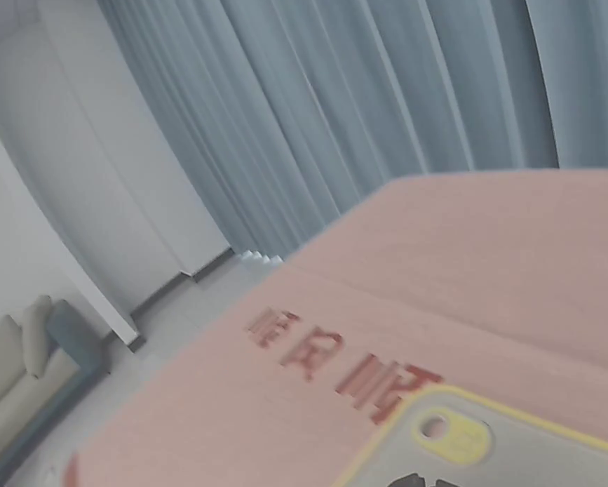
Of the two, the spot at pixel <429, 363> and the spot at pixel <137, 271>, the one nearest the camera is the spot at pixel <429, 363>.
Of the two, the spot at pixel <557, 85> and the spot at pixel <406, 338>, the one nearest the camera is the spot at pixel <406, 338>.
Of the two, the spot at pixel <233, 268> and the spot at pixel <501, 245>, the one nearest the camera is the spot at pixel <501, 245>.
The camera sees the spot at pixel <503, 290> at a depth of 22.3 cm.
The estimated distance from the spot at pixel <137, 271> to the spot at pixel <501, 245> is 355.9 cm.
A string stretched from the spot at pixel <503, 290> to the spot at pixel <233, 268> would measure 314.4 cm.
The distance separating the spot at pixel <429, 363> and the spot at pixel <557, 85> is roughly 74.7 cm.
